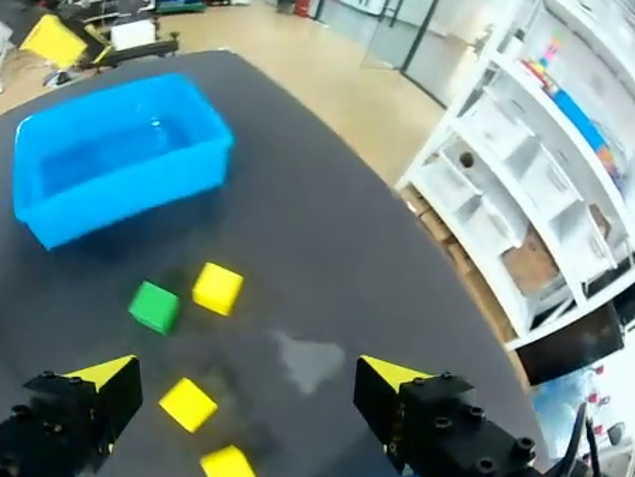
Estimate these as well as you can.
Query: how far away is the surface at (342, 100) from the camera in this shot
Result: 1.943 m
Query: How much distance separates the camera from the cubes at pixel (189, 404)?
Result: 0.174 m
Query: Between the surface at (134, 402) and the surface at (267, 263), which is nearer the lens?
Result: the surface at (134, 402)
Query: camera to the surface at (384, 82) distance pls
Result: 2.392 m
Query: What's the distance to the surface at (456, 181) from the camera position?
Result: 1.366 m
